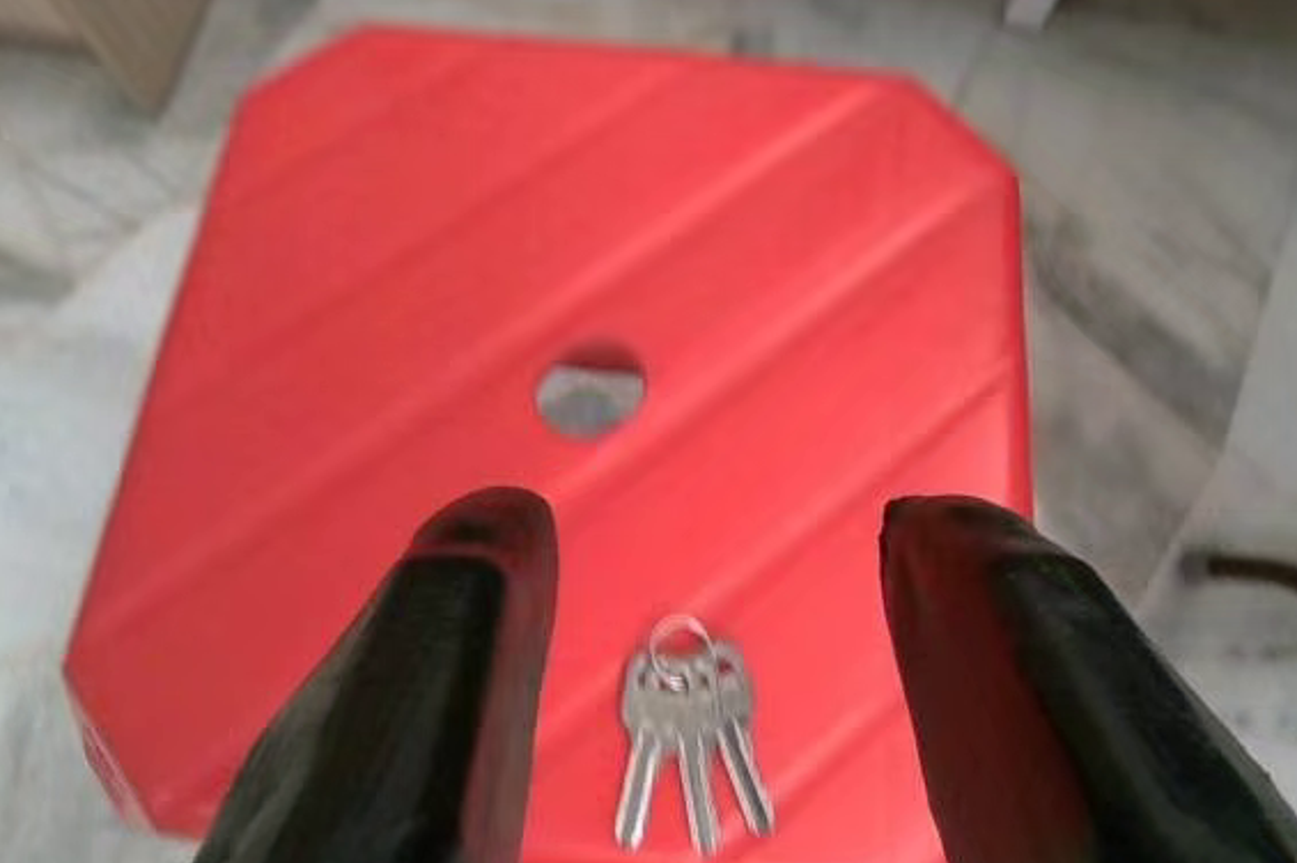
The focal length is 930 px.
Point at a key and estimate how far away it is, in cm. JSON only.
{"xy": [733, 687], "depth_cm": 23.5}
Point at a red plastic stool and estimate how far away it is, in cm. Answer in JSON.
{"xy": [448, 216], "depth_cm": 28.2}
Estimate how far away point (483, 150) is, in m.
0.290
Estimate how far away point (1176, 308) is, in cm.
79.3
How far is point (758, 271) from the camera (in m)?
0.277
